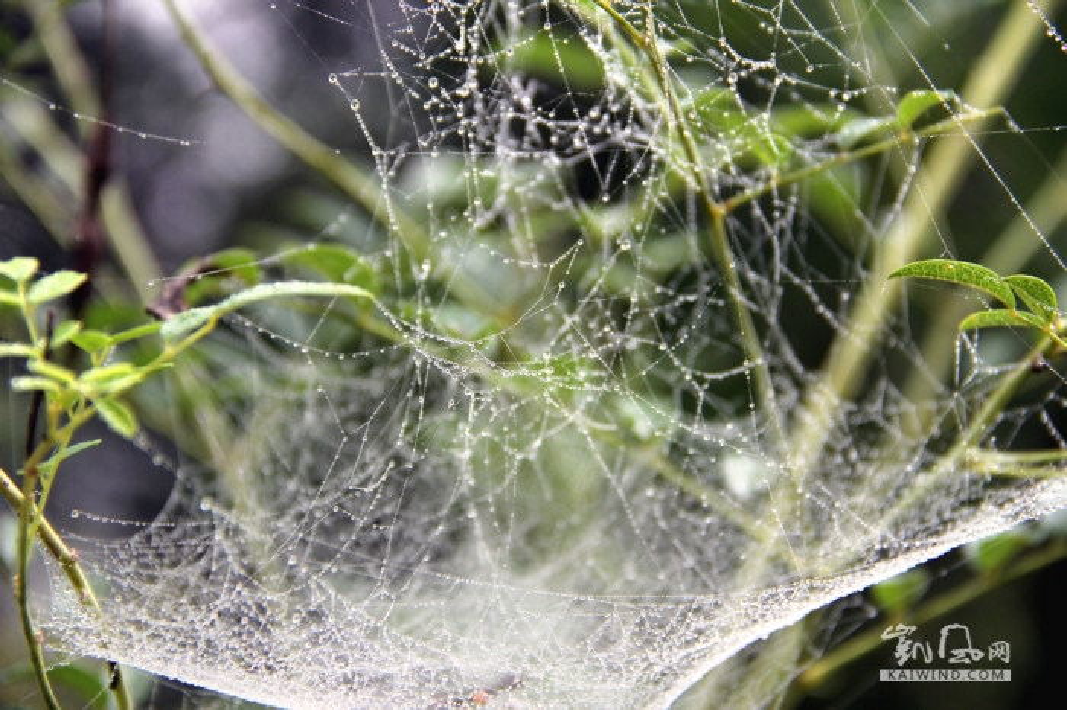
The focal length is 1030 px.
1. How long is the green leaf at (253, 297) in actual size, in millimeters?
40
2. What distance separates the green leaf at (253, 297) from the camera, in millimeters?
194
